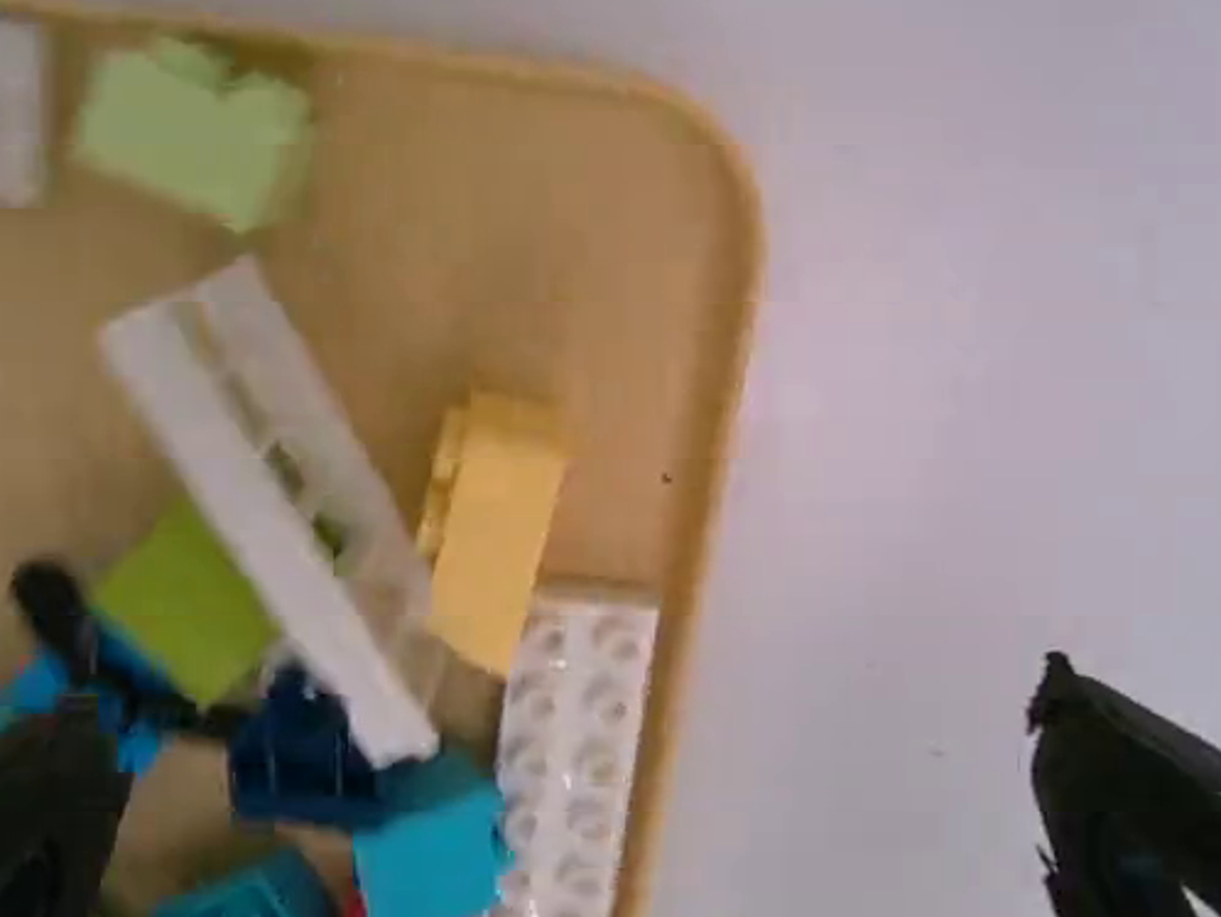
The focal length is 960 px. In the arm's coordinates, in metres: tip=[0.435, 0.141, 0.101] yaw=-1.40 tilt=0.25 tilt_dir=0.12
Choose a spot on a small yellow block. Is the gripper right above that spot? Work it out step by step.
Small yellow block: at (503, 447)
Spot straight below the gripper: (569, 475)
Gap right in the picture ≈ -0.012 m
Gap up in the picture ≈ 0.006 m
Picture right, in the arm's axes = (cos(yaw), sin(yaw)) = (cos(-1.40), sin(-1.40)) = (0.170, -0.985)
Picture up, in the arm's axes = (-sin(yaw), cos(yaw)) = (0.985, 0.170)
Move = gap right × picture right + gap up × picture up = -0.012 × (0.170, -0.985) + 0.006 × (0.985, 0.170) = (0.004, 0.013) m
New position = tip + move = (0.435, 0.141) + (0.004, 0.013) = (0.439, 0.154) m
Distance to move = √(0.004² + 0.013²) = 0.014 m
Lined up (within 0.02 m)? 0.014 < 0.02, so yes
